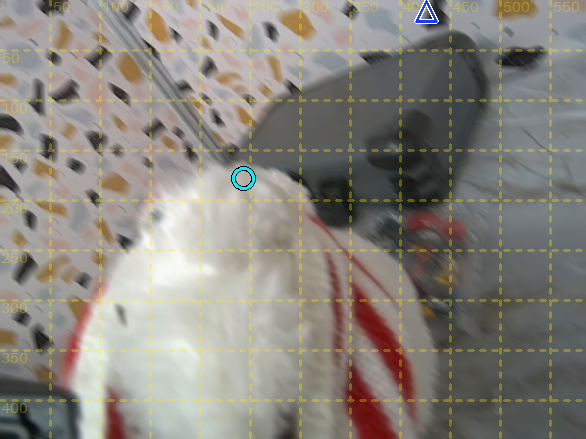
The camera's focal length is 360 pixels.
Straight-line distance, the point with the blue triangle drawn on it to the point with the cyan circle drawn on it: 554 millimetres.
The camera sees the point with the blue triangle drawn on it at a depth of 542 millimetres.
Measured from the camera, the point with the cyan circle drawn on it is 96 millimetres away.
